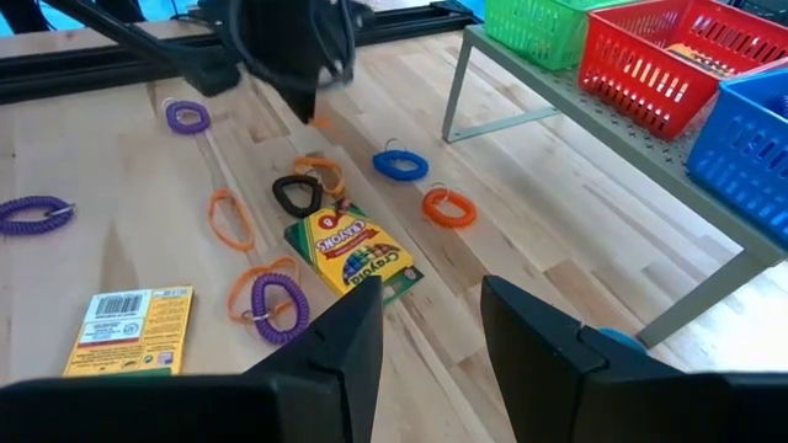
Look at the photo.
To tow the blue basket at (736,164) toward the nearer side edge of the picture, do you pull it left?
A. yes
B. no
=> B. no
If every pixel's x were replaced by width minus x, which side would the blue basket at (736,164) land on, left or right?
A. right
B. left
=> B. left
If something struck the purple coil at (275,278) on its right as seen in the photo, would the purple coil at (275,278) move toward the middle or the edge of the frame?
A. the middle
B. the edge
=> B. the edge
